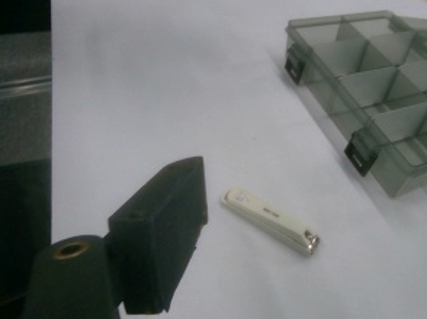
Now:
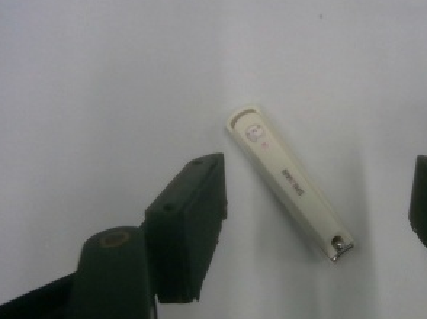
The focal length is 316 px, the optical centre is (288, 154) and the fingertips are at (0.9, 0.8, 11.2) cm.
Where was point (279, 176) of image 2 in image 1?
[261, 211]
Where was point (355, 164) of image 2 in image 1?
[302, 201]
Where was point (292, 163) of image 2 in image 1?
[267, 205]
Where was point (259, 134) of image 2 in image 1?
[243, 196]
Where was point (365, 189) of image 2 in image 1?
[313, 211]
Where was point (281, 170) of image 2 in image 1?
[261, 208]
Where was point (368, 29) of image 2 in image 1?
[281, 137]
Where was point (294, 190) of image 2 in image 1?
[272, 216]
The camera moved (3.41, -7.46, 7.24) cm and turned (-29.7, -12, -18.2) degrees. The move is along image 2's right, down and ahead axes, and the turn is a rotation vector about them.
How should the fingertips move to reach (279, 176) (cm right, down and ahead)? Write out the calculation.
Match in image 1: (261, 211)
Lens distortion: small
Corrected for the turn = (261, 211) rotated by (29.7, 12, 18.2) degrees = (338, 44)
Parallax in y = 44 - 176 = -132 px
Pixels from centre = 44 - 154 = -110 px
Depth = (focal length · move down - pixels from centre · move ahead) / parallax = (316 · (-7.46) - (-110) · 7.24) / (-132) = (-2357.36 - (-796.4)) / (-132) = -1560.96 / (-132) = 11.8 cm
Right of the camera = (x - centre x) · depth / focal length = (279 - 288) · 11.8 / 316 = -0.3 cm
Down from the camera = (y - centre y) · depth / focal length = (176 - 154) · 11.8 / 316 = 0.8 cm
From the fingertips = (right, down, depth) - fingertips = (-0.3, 0.8, 11.8) - (0.9, 0.8, 11.2) = (-1.2, 0.0, 0.6) cm
Between the fingers? maybe
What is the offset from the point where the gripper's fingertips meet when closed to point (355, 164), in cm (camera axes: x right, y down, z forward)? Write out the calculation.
Match in image 1: (302, 201)
Lens distortion: small
Corrected for the turn = (302, 201) rotated by (29.7, 12, 18.2) degrees = (384, 46)
Parallax in y = 46 - 164 = -118 px
Pixels from centre = 46 - 154 = -108 px
Depth = (focal length · move down - pixels from centre · move ahead) / parallax = (316 · (-7.46) - (-108) · 7.24) / (-118) = (-2357.36 - (-781.92)) / (-118) = -1575.44 / (-118) = 13.4 cm
Right of the camera = (x - centre x) · depth / focal length = (355 - 288) · 13.4 / 316 = 2.8 cm
Down from the camera = (y - centre y) · depth / focal length = (164 - 154) · 13.4 / 316 = 0.4 cm
From the fingertips = (right, down, depth) - fingertips = (2.8, 0.4, 13.4) - (0.9, 0.8, 11.2) = (1.9, -0.4, 2.2) cm
Between the fingers? no
